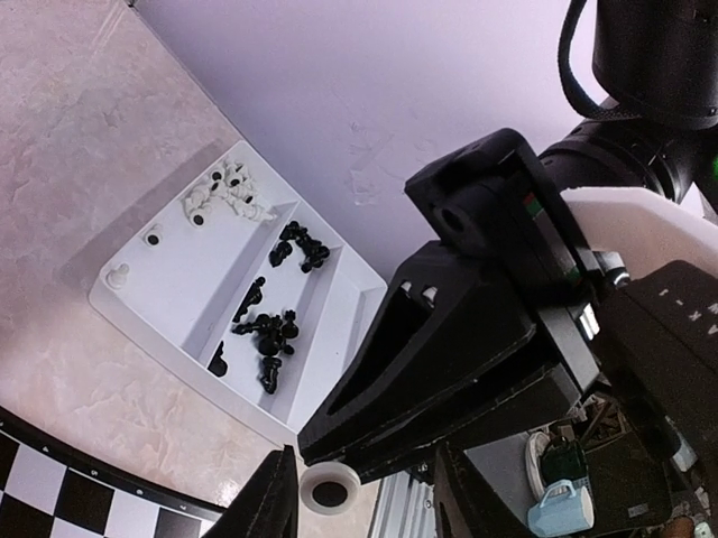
Report the depth value at point (160, 270). The camera is 30.6 centimetres from point (160, 270).
Tell me how far into the scene point (606, 289) sits, measured from the camera. About 9.0 centimetres.
Depth of point (581, 520) from the viewer? It's roughly 49.9 centimetres from the lens.
For point (590, 266) and point (102, 491), which is farther from the camera? Point (102, 491), I'd say.
What is the distance between the camera and point (687, 166)? Close to 11.1 centimetres.
